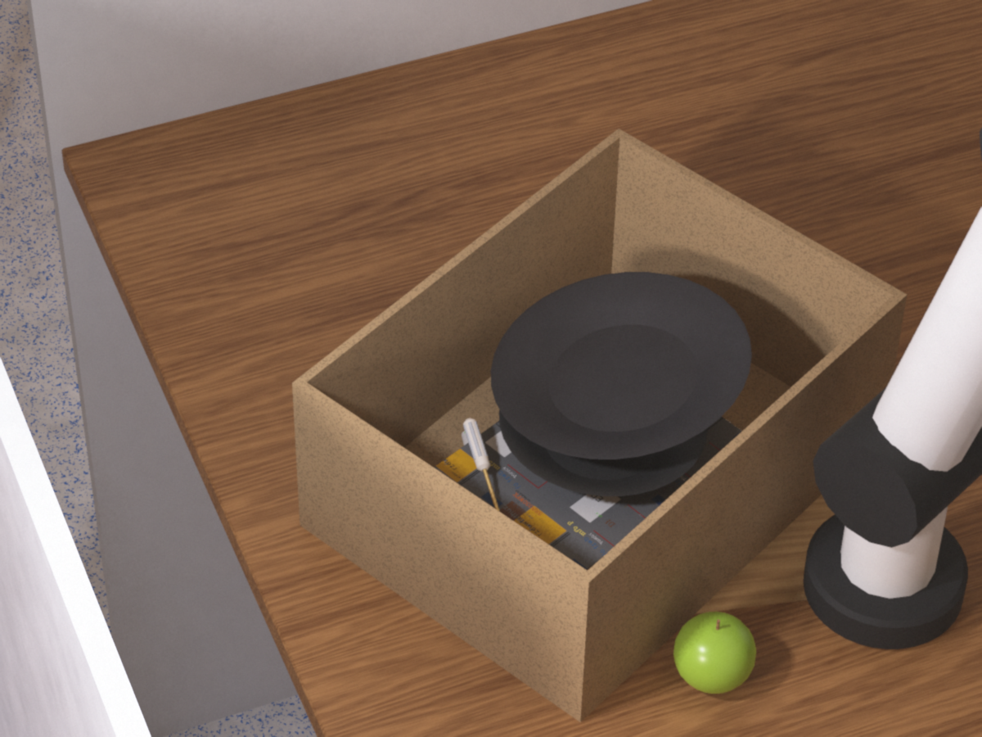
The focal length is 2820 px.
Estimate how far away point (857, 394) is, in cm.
229.6
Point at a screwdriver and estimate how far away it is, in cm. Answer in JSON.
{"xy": [479, 453], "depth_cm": 225.5}
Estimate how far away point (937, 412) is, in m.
2.05
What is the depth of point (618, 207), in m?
2.45
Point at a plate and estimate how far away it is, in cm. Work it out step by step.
Pixel: (620, 365)
Opposite edges: (491, 381), (750, 349)
Span in pixels = sqrt((750 - 491)**2 + (381 - 349)**2) = 261 px
Actual span ~ 21.1 cm
Distance from the camera = focal length * actual span / span in pixels = 2820 * 21.1 / 261 = 228.0 cm
